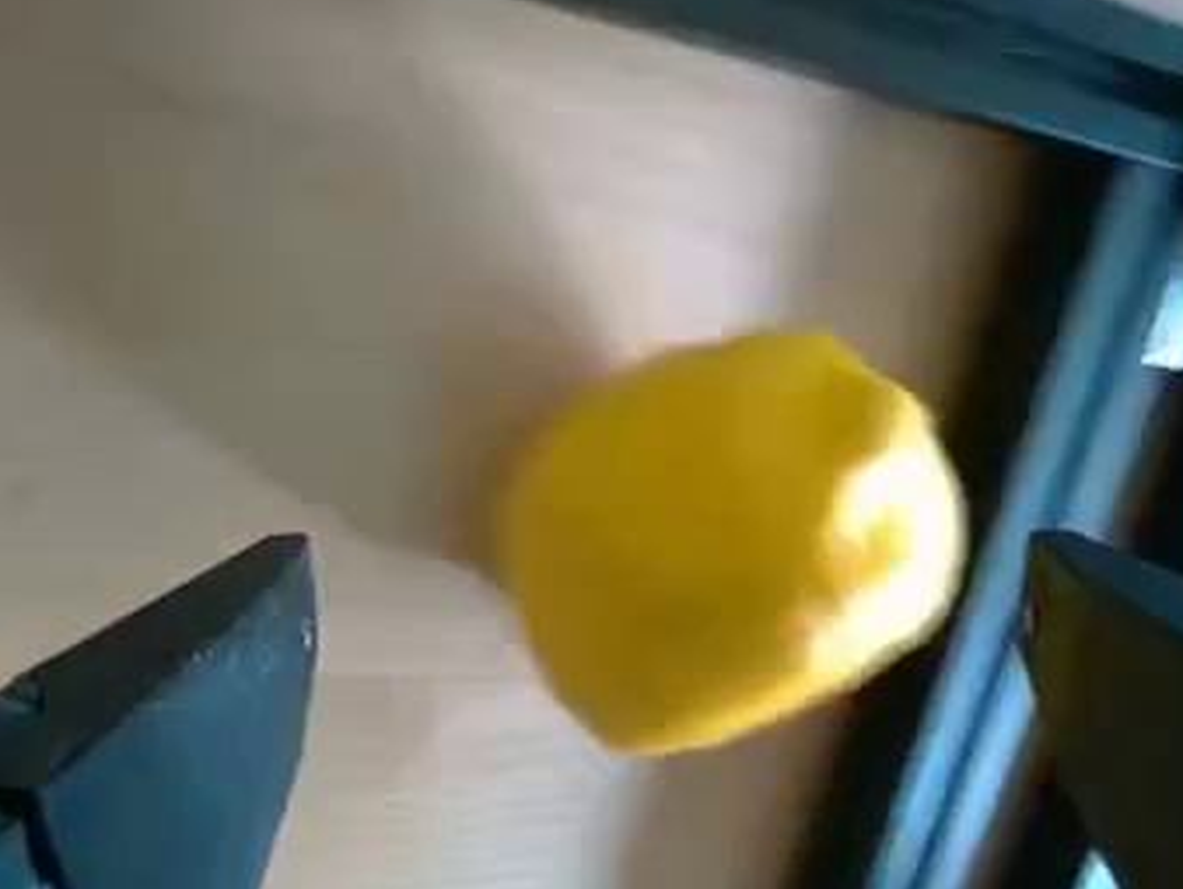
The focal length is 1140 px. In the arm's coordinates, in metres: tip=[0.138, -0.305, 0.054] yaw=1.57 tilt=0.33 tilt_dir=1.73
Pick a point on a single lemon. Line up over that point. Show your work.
Single lemon: at (736, 537)
Going straight down, the gripper lands at: (547, 474)
Gap right in the picture ≈ 0.016 m
Gap up in the picture ≈ -0.002 m
Picture right, in the arm's axes = (cos(yaw), sin(yaw)) = (cos(1.57), sin(1.57)) = (0.001, 1.000)
Picture up, in the arm's axes = (-sin(yaw), cos(yaw)) = (-1.000, 0.001)
Move = gap right × picture right + gap up × picture up = 0.016 × (0.001, 1.000) + (-0.002) × (-1.000, 0.001) = (0.002, 0.016) m
Target = tip + move = (0.138, -0.305) + (0.002, 0.016) = (0.140, -0.289) m
Length of the move = √(0.002² + 0.016²) = 0.016 m
Already lined up (within 0.02 m)? 0.016 < 0.02, so yes
